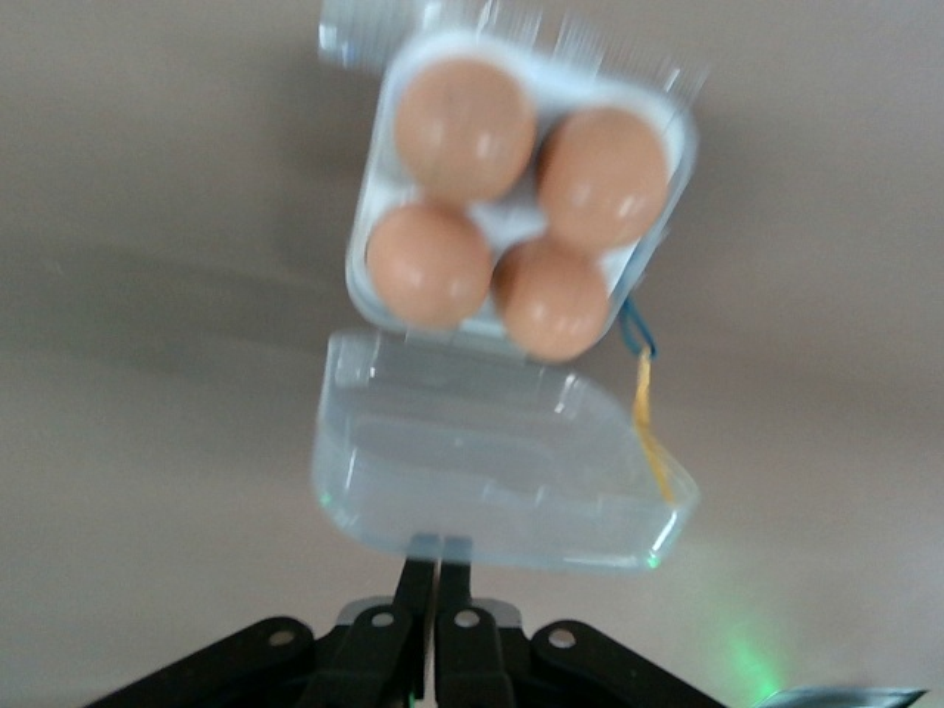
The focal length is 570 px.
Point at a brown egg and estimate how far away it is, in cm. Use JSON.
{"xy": [466, 118], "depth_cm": 16.7}
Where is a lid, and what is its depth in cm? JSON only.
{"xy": [506, 456], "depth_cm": 22.9}
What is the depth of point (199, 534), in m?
0.316
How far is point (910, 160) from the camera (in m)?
0.235
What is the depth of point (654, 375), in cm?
28.9
